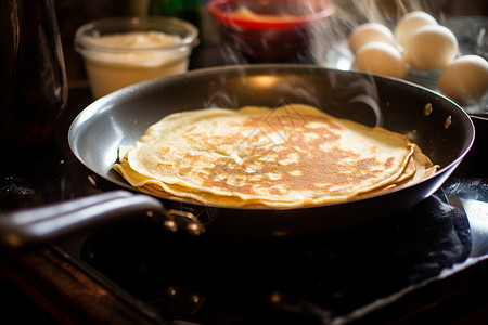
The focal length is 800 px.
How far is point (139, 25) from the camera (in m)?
0.83
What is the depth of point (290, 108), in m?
0.69
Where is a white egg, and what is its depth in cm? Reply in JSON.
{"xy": [431, 48], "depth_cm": 69.8}
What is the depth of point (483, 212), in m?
0.55
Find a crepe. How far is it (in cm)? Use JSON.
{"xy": [270, 158], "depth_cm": 59.8}
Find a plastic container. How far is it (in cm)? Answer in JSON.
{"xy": [133, 50], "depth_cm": 72.8}
